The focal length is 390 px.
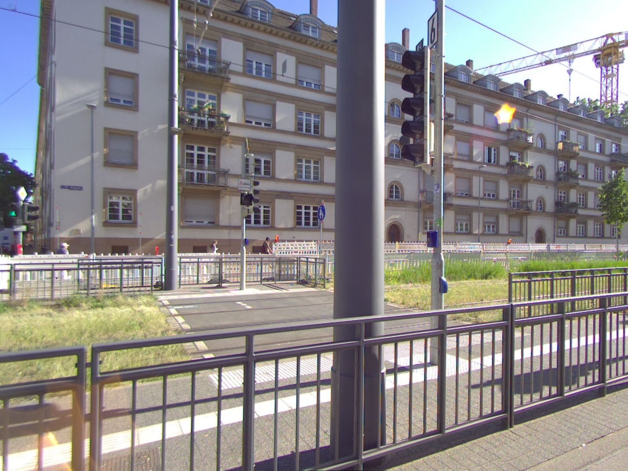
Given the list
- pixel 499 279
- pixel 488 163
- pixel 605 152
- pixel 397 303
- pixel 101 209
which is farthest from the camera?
pixel 605 152

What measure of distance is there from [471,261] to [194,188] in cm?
1635

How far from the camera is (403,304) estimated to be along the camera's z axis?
9016 millimetres

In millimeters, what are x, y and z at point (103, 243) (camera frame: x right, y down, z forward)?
(-11408, 397, 21934)

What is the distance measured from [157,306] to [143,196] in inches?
622

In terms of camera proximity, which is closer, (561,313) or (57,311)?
(561,313)

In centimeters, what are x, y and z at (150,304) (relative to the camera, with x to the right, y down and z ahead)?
(-363, 148, 889)

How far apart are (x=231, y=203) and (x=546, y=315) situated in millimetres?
20542

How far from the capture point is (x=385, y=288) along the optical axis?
12.0m

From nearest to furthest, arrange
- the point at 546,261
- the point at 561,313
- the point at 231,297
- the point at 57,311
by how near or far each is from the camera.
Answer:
the point at 561,313, the point at 57,311, the point at 231,297, the point at 546,261

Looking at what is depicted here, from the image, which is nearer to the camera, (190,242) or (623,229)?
(190,242)

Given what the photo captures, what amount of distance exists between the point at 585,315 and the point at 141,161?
22.3 metres

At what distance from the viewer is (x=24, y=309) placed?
8.68m

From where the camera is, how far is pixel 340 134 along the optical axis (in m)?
2.52

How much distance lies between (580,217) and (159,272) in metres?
45.3

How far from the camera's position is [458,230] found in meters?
33.5

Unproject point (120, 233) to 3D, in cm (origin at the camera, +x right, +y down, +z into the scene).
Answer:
(-1068, -11, 2225)

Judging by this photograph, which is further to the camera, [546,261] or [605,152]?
[605,152]

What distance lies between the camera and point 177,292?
1113 cm

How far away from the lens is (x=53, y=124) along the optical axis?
21.0m

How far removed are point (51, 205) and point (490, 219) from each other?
33.7 meters

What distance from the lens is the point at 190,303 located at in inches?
357

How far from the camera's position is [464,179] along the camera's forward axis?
34169 mm
